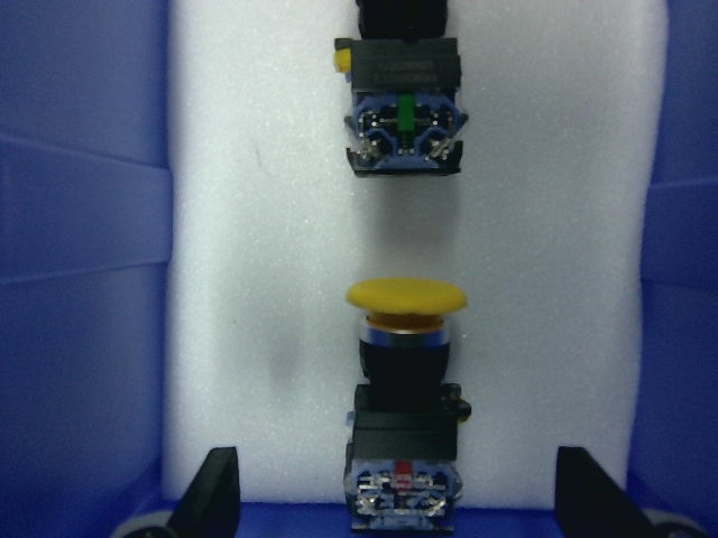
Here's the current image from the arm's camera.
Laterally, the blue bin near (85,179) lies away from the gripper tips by 8.5cm to the left.
